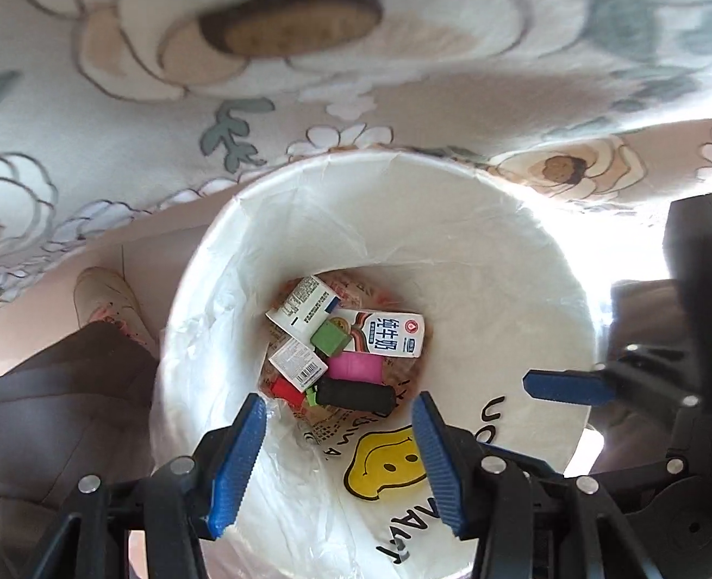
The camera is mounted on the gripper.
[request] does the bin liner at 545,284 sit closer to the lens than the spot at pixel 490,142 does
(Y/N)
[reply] N
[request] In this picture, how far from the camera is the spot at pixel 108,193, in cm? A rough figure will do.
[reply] Maybe 9 centimeters.
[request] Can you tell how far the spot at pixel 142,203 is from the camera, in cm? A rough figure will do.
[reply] Its depth is about 11 centimeters.
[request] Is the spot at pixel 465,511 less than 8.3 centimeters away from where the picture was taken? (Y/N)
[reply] Y
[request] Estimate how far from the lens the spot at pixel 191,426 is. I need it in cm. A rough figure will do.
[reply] 13 centimeters.
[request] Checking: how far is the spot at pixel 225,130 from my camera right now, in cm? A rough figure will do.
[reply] 10 centimeters.
